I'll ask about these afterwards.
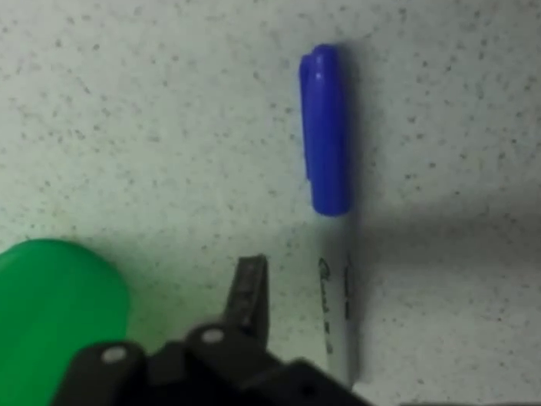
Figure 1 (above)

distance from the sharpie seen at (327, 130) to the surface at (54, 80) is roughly 3.4 inches
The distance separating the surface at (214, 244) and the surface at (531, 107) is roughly 4.6 inches.
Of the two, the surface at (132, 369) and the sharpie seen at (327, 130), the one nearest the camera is the surface at (132, 369).
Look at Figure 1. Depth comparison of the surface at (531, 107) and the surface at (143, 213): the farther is the surface at (143, 213).
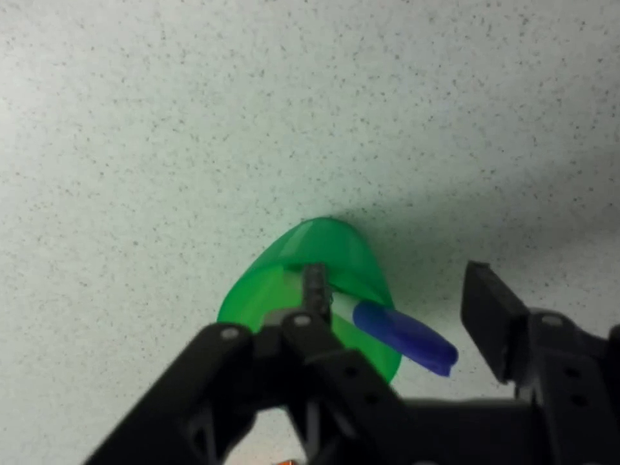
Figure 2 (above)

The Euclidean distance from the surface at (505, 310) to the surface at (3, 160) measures 11.0 inches.
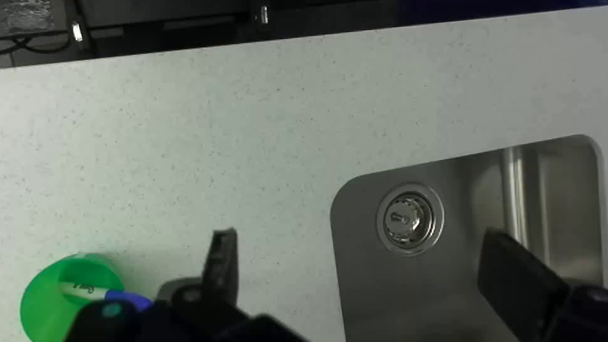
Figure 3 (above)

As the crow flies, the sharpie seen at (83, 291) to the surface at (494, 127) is 18.7 inches.
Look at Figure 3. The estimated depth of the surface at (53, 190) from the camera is 16.0 inches.
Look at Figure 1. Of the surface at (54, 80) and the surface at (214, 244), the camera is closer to the surface at (54, 80).
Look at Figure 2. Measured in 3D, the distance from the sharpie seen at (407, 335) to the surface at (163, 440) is 4.0 inches.
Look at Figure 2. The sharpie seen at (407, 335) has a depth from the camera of 6.6 inches.
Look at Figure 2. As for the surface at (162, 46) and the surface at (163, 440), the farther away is the surface at (162, 46).
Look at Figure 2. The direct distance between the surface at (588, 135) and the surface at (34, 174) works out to 11.8 inches.
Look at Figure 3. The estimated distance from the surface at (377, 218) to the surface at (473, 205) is 6.0 inches.
